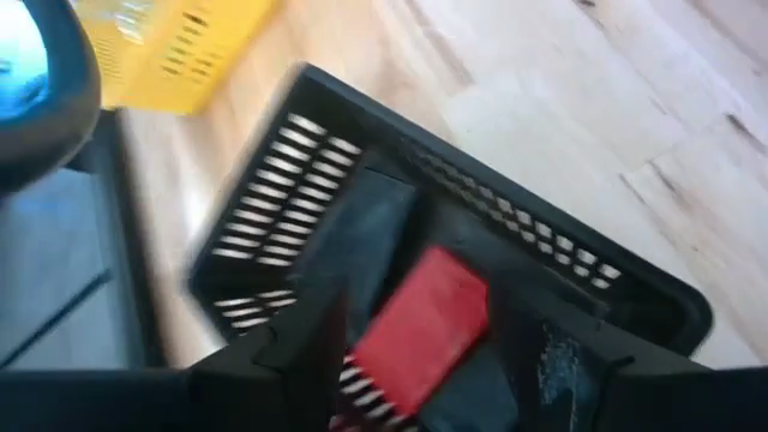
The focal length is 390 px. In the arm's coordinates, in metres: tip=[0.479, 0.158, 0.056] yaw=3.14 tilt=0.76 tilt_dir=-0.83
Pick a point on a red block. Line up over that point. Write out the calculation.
Red block: pixel (430, 323)
Going straight down, the gripper lands at: (475, 288)
Offset right in the picture ≈ -0.019 m
Offset up in the picture ≈ -0.013 m
Picture right, in the arm's axes = (cos(yaw), sin(yaw)) = (cos(3.14), sin(3.14)) = (-1.000, 0.002)
Picture up, in the arm's axes = (-sin(yaw), cos(yaw)) = (-0.002, -1.000)
Move = offset right · picture right + offset up · picture up = -0.019 · (-1.000, 0.002) + (-0.013) · (-0.002, -1.000) = (0.019, 0.013) m
Goal = tip + move = (0.479, 0.158) + (0.019, 0.013) = (0.498, 0.171) m
Distance to move = √(0.019² + 0.013²) = 0.023 m
Lined up before the move (within 0.02 m)? 0.023 ≥ 0.02, so no
